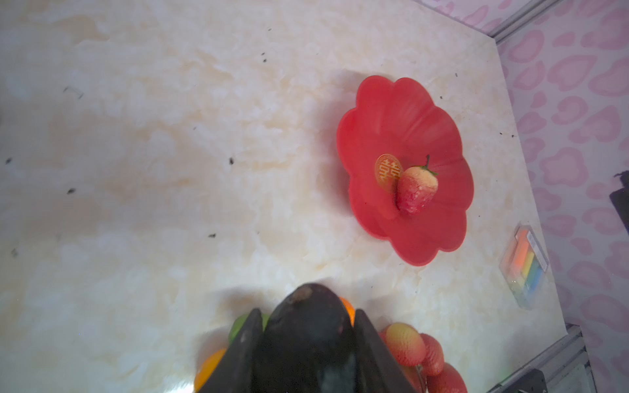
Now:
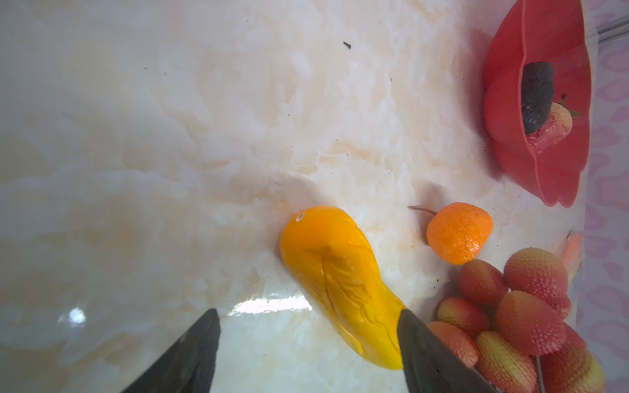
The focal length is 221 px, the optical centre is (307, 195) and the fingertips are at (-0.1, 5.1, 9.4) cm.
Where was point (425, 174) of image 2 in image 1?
[312, 279]
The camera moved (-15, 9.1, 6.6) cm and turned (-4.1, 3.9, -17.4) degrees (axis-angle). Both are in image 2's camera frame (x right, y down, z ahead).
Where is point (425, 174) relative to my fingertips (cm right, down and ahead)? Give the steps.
Match in image 1: (312, 279)
Lens distortion: small
With the camera's turn undone = (312, 279) rotated by (4.1, -3.9, 17.4) degrees = (275, 257)
Shift in x = 275 − 425 = -150 px
Pixels from centre = 275 − 307 = -32 px
Depth = (focal length × move right − pixels from centre × move ahead) ÷ shift = (221 × (-15) − (-32) × 6.6) ÷ (-150) = (-3315 − (-211.2)) ÷ (-150) = -3103.8 ÷ (-150) = 20.7 cm
Right of the camera = (x − centre x) × depth ÷ focal length = (425 − 307) × 20.7 ÷ 221 = 11.1 cm
Down from the camera = (y − centre y) × depth ÷ focal length = (174 − 195) × 20.7 ÷ 221 = -2.0 cm
From the fingertips = (right, down, depth) − fingertips = (11.1, -2.0, 20.7) − (-0.1, 5.1, 9.4) = (11.2, -7.1, 11.3) cm
Between the fingers? no
